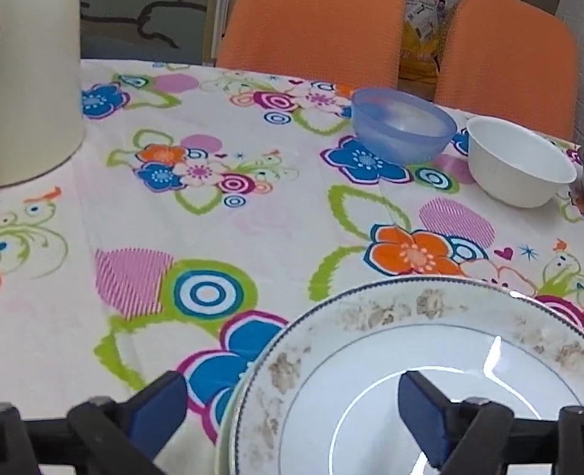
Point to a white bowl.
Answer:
[521,161]

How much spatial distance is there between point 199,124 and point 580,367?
36.5 centimetres

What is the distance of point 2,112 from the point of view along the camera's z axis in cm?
26.8

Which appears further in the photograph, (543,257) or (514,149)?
(514,149)

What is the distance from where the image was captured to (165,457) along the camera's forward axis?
0.178 metres

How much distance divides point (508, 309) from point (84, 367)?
0.198 metres

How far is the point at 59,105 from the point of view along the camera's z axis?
0.312 meters

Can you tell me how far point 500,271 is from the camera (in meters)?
0.315

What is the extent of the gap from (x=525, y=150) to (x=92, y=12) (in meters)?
1.487

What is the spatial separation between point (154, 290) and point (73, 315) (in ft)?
0.162

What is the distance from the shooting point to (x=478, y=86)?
93.2cm

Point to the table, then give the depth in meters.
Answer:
[66,327], 0.220 meters

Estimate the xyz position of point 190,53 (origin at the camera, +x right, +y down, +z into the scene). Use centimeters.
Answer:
(-35.2, -63.5, 146.5)

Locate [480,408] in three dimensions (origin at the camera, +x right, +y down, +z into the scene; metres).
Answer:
(0.044, 0.040, 0.096)

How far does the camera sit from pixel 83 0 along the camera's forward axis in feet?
4.303

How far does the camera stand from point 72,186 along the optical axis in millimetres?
313

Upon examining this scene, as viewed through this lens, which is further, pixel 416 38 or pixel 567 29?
pixel 416 38

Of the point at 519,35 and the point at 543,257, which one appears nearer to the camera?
the point at 543,257

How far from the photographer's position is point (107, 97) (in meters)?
0.437

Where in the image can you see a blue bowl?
(402,124)
